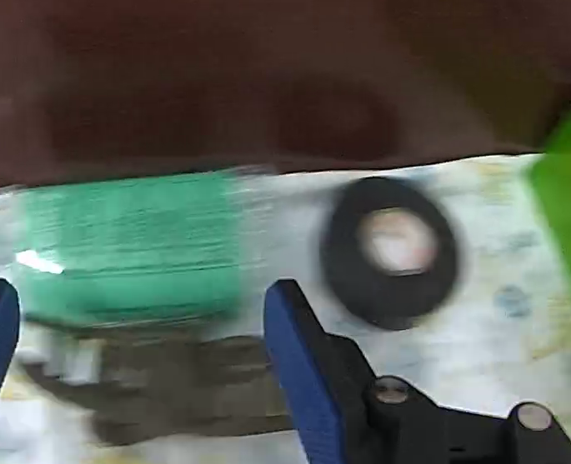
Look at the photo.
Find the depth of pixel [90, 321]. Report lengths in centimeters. 16.2 centimeters.
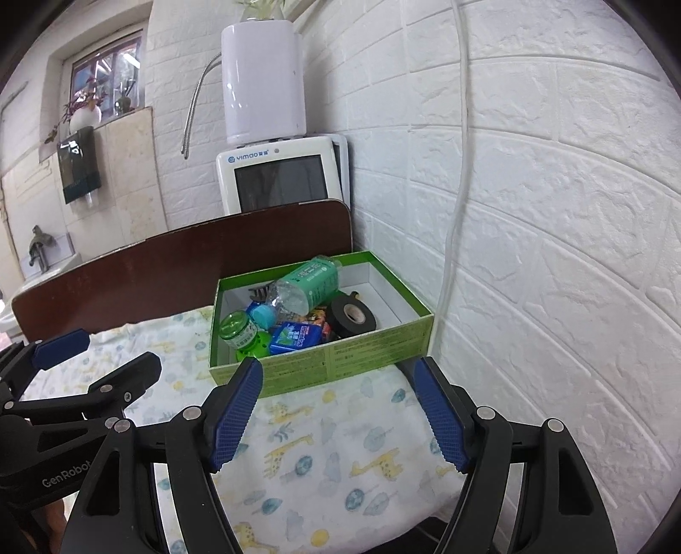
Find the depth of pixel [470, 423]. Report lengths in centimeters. 6.9 centimeters.
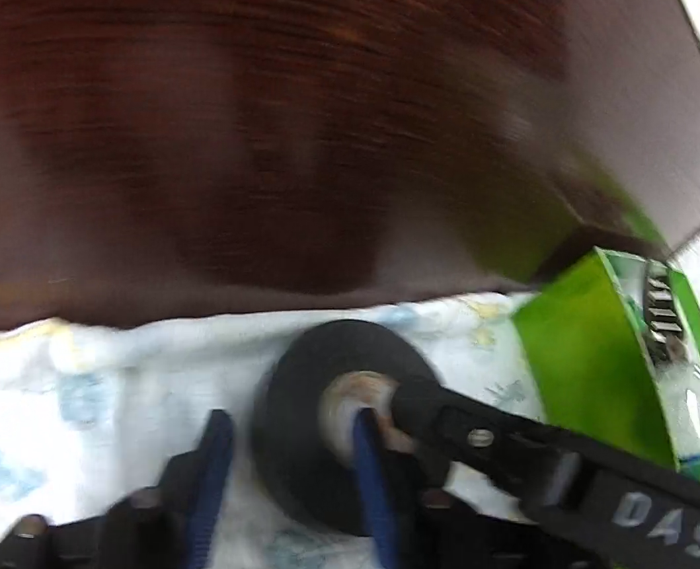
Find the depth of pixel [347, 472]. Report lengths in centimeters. 11.3 centimeters.
